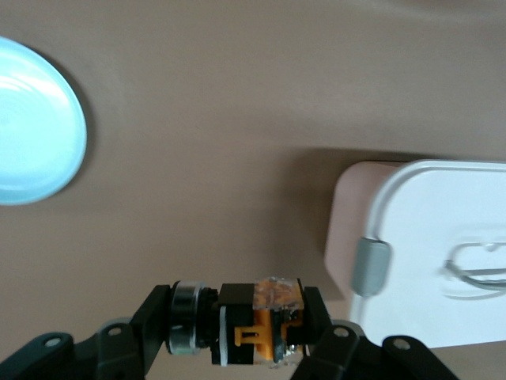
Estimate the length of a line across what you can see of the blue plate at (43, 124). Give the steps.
Actual span: about 16.2 cm
Edges: (43, 58), (43, 198)
Apparent span = 198 - 58 = 140 px
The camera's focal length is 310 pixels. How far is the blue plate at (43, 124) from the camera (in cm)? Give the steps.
Distance = focal length * actual span / apparent span = 310 * 16.2 / 140 = 35.9 cm
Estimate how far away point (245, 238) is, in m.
0.461
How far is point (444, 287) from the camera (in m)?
0.363
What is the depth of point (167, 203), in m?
0.422
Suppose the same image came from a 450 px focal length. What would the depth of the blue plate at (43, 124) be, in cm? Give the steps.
Distance = focal length * actual span / apparent span = 450 * 16.2 / 140 = 52.1 cm
